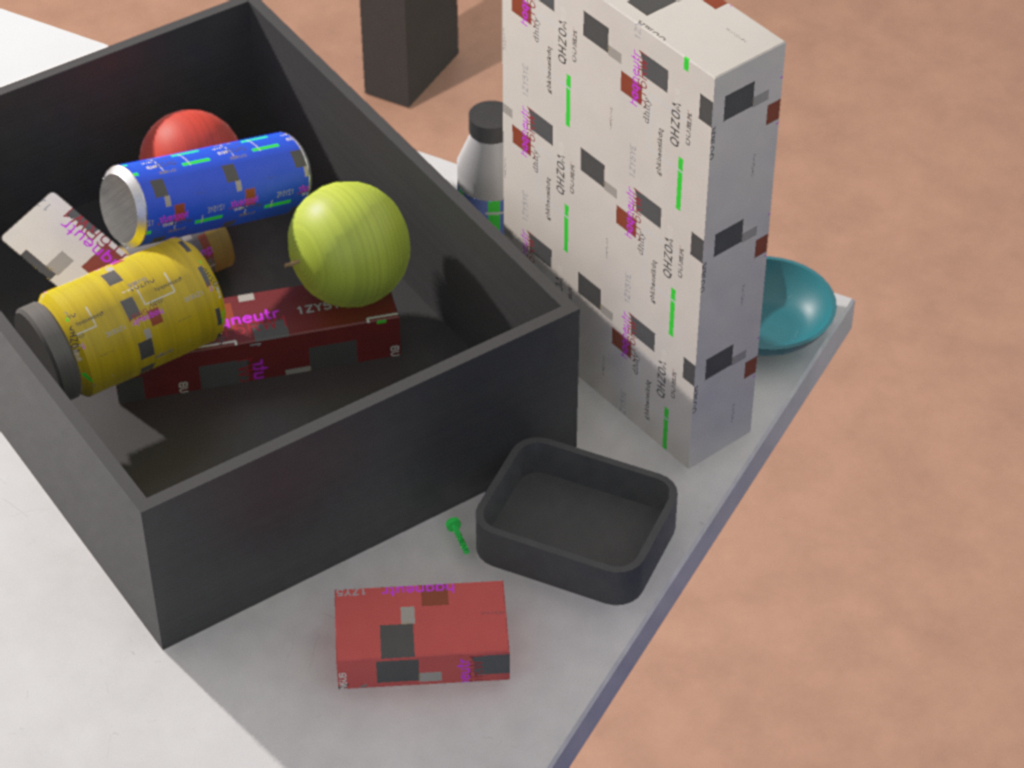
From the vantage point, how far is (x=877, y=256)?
3042 mm

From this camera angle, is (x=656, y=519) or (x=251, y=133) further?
(x=251, y=133)

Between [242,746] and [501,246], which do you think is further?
[501,246]

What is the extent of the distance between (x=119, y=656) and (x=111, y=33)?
2.057 m

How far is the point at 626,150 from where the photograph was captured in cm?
144.9

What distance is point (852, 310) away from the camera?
168.1cm

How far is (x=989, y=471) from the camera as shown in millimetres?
2777

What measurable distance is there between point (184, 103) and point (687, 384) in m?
0.457

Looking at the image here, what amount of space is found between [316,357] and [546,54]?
274mm

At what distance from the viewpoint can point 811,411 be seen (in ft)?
9.340

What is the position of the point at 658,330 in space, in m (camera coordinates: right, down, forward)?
(0.090, -0.033, 1.513)

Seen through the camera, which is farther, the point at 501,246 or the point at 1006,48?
the point at 1006,48

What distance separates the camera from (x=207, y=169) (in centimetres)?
157.2

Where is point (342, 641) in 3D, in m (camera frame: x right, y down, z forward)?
(-0.098, 0.149, 1.425)

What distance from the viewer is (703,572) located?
2.670 m

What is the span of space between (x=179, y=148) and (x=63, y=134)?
0.093 metres

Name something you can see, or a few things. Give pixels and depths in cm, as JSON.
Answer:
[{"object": "card", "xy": [61, 242], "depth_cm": 162.1}]

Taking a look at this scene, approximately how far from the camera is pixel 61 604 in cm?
148.2
